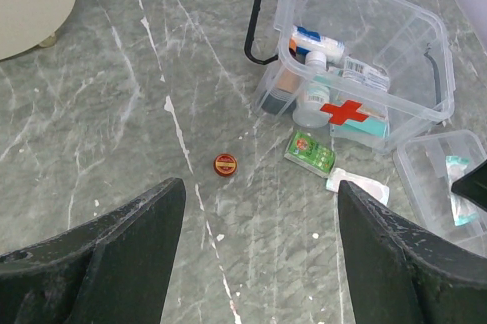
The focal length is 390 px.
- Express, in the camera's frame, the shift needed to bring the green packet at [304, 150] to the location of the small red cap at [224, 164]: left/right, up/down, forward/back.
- 3.7 in left, then 0.6 in down, then 1.1 in back
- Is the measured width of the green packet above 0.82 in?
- Yes
